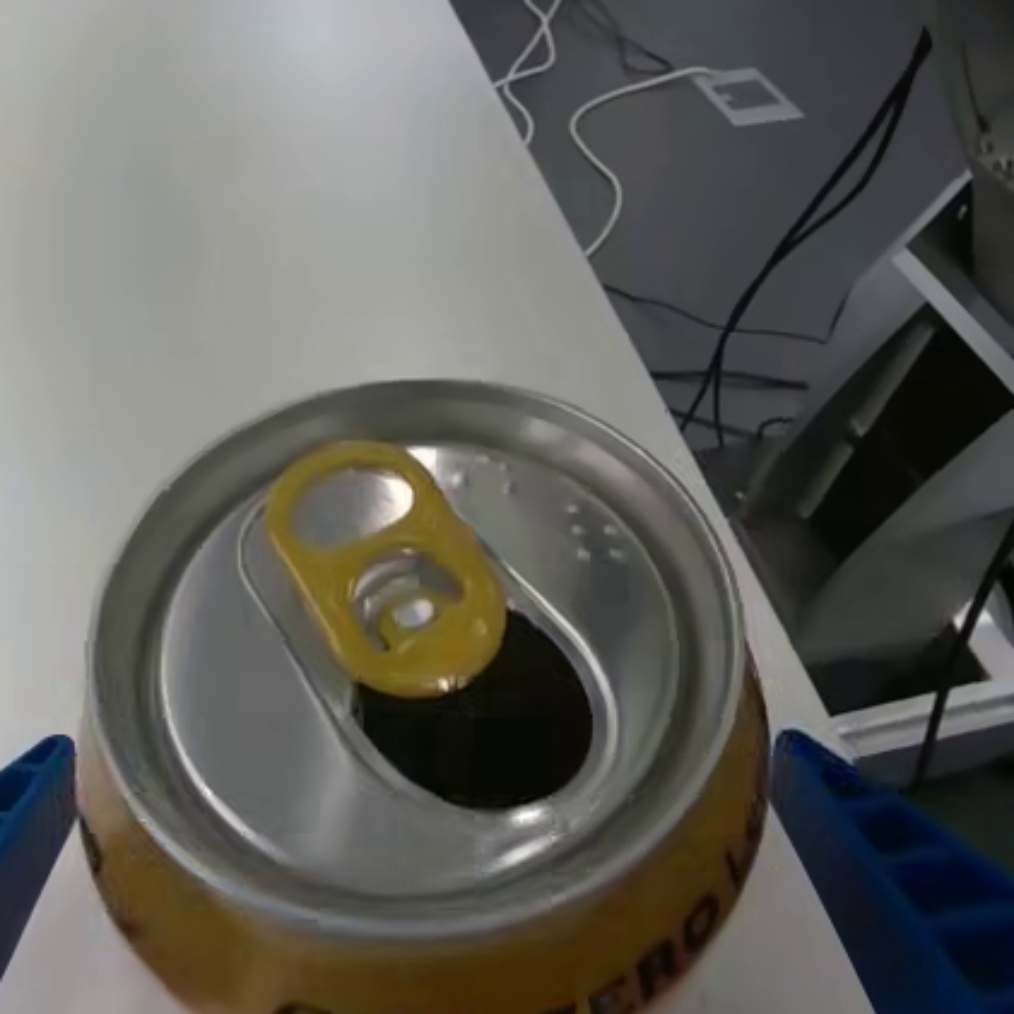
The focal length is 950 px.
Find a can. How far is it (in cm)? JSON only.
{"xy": [425, 776], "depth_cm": 7.4}
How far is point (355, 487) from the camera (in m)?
0.091
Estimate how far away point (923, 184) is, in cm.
168.5
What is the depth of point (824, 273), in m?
1.533
